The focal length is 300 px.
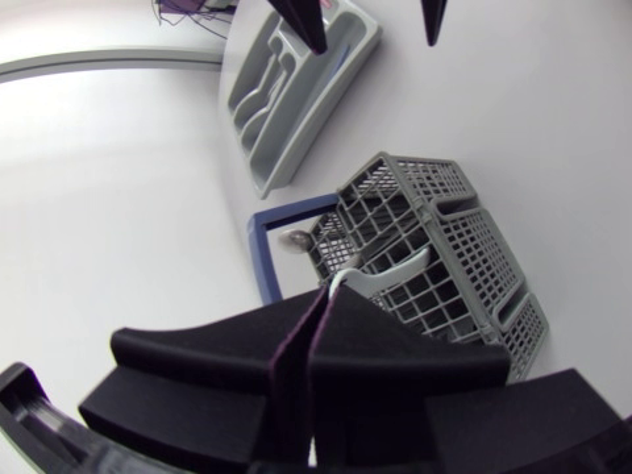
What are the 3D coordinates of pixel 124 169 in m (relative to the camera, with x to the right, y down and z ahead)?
(-0.574, -0.186, 0.739)

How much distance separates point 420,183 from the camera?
0.227 metres

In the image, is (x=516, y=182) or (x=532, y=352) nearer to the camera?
(x=532, y=352)

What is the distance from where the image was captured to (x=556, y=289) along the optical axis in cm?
21.4

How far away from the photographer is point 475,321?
0.173 meters

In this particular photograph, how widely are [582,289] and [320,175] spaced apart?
1.313 ft

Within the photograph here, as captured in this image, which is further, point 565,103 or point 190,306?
point 190,306

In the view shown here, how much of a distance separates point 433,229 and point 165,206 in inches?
29.89

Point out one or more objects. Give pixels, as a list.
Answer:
- organizer (286, 79)
- white handle (361, 279)

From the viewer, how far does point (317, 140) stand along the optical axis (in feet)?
1.533

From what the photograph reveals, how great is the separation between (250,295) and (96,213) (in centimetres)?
47.7

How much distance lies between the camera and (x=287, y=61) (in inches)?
17.40

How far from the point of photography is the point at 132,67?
0.662 metres

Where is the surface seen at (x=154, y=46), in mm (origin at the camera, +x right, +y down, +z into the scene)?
(-498, -543, 658)

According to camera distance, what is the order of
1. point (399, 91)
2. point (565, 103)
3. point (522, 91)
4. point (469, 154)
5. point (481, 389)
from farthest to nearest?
point (399, 91) > point (469, 154) > point (522, 91) > point (565, 103) > point (481, 389)

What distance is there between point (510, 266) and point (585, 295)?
0.087 metres

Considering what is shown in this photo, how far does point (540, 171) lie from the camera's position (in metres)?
0.213

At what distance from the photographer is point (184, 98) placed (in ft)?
3.228
